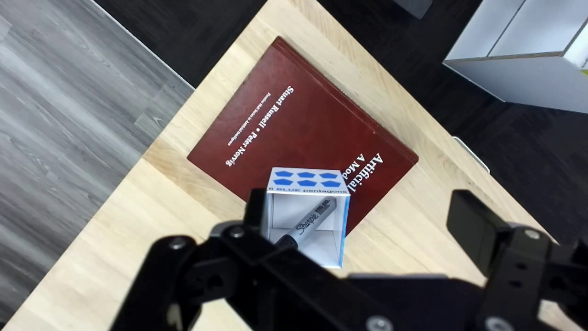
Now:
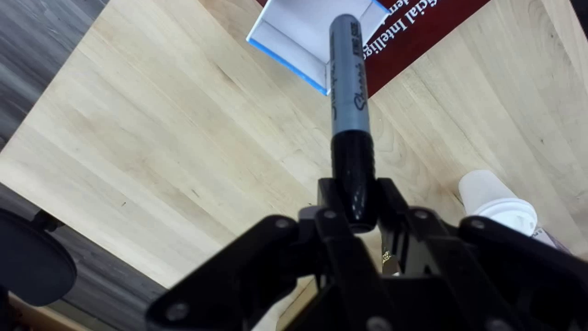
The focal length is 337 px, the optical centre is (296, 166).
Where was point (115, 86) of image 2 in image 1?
[110, 263]
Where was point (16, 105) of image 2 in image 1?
[9, 262]
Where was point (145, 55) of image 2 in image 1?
[138, 235]
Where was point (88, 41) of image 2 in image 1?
[89, 230]
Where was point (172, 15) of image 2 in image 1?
[160, 202]
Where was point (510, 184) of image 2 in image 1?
hidden
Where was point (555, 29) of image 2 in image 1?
[470, 178]
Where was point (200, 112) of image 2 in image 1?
hidden
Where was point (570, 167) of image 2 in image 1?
hidden
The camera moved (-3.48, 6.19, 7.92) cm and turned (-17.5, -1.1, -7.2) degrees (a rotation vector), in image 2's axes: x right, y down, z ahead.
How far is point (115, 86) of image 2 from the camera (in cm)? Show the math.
Match in image 1: (110, 263)
Lens distortion: small
Without the rotation = (110, 263) rotated by (17.5, 1.1, 7.2) degrees = (120, 135)
Shift in y = 135 - 86 = 49 px
Pixels from centre = 135 - 166 = -31 px
Depth = (focal length * move down - pixels from centre * move ahead) / shift = (337 * 6.19 - (-31) * 7.92) / 49 = (2086.03 - (-245.52)) / 49 = 2331.55 / 49 = 47.6 cm
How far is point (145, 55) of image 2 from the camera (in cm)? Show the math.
Match in image 1: (138, 235)
Lens distortion: small
Without the rotation = (138, 235) rotated by (17.5, 1.1, 7.2) degrees = (146, 111)
Shift in y = 111 - 55 = 56 px
Pixels from centre = 111 - 166 = -55 px
Depth = (focal length * move down - pixels from centre * move ahead) / shift = (337 * 6.19 - (-55) * 7.92) / 56 = (2086.03 - (-435.6)) / 56 = 2521.63 / 56 = 45.0 cm
